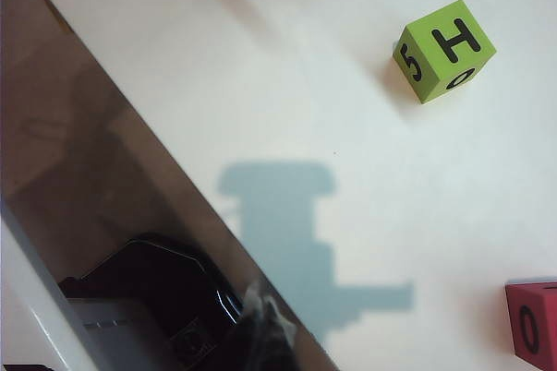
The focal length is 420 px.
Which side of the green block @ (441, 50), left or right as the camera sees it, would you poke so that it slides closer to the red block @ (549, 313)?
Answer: left
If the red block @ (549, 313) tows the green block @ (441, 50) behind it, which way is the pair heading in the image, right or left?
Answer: right
